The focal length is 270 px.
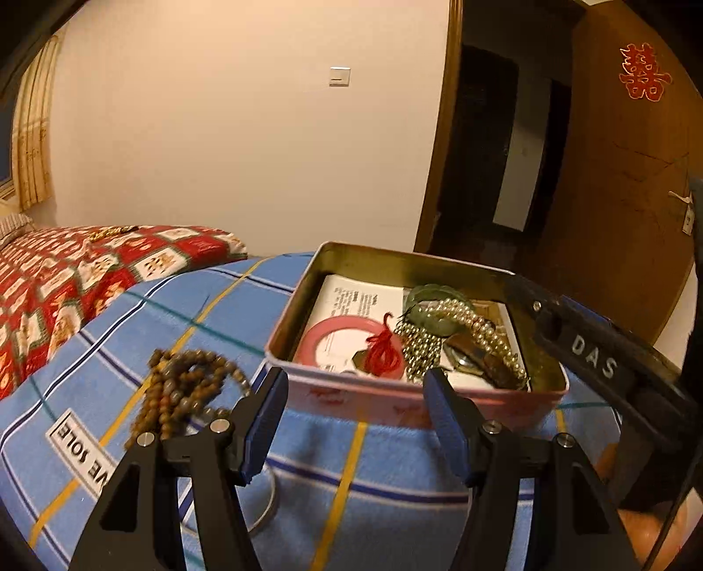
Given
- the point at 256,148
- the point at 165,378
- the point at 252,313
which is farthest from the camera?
the point at 256,148

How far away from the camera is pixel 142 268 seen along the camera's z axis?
0.957 ft

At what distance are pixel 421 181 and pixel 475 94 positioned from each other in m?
1.888

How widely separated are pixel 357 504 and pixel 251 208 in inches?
53.36

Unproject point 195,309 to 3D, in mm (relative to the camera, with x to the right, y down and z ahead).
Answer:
(-144, 5, 216)

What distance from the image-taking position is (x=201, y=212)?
124.9 centimetres

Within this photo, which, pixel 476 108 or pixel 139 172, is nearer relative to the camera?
pixel 139 172

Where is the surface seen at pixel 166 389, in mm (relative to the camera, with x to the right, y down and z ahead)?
(-115, 53, 131)

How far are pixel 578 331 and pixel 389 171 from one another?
115.7 cm

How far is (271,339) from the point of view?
0.494 ft

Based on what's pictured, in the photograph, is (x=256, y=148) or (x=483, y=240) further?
(x=483, y=240)

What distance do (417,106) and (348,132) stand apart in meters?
0.321

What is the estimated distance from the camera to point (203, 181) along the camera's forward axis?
114.6 centimetres

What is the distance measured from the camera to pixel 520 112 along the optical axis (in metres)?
1.830

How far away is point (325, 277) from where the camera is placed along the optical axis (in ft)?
0.872

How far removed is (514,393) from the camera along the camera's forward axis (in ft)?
0.422

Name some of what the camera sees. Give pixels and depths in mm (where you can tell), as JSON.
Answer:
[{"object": "brown bead strand", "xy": [189, 387]}, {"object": "green bangle", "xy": [429, 294]}, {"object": "red tassel", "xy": [385, 347], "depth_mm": 182}, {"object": "blue plaid cloth", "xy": [351, 474], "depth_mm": 130}, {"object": "small-bead chain", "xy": [422, 352]}, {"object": "pink bangle", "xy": [346, 337]}]

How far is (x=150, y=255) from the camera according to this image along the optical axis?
319 millimetres
